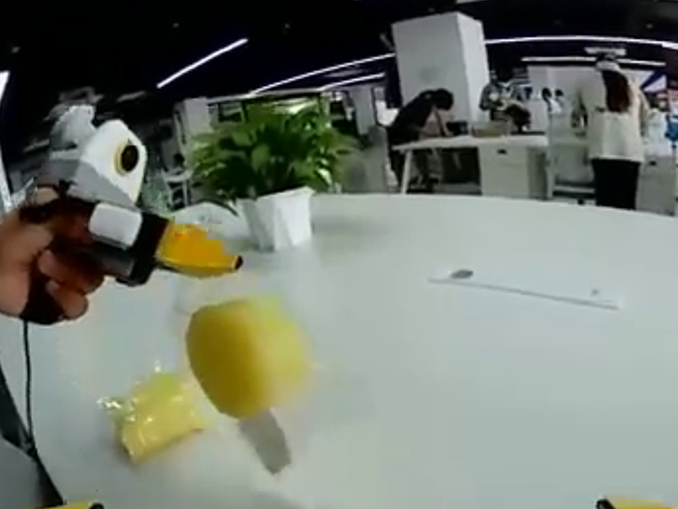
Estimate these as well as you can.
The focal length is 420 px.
Which of these is closer to the viewer: the spot at column 14, row 175 or the spot at column 513, row 397? -> the spot at column 513, row 397
Is it the spot at column 384, row 403 or the spot at column 447, row 61 that's farther from the camera? -> the spot at column 447, row 61
camera to the spot at column 93, row 429 distance pls
Give it in centimeters. -> 38.6cm
Quick one: depth of the spot at column 8, row 472? Give it in centimeters. -> 27.5cm
What's the range from the camera to the spot at column 221, row 177? Give it in centimeters. -> 87.8cm
Quick check: how far is the spot at column 513, row 397 from the spot at column 93, row 429? Give it in centimeters. -> 45.7cm
distance from the spot at column 447, row 61 to the spot at column 14, row 175? Give it in centimeters. -> 624.5cm
